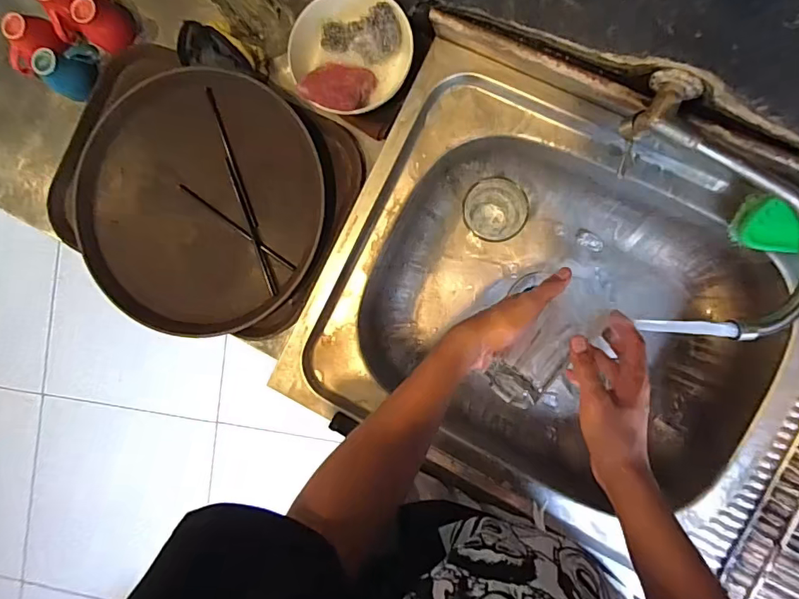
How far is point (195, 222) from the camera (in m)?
0.619
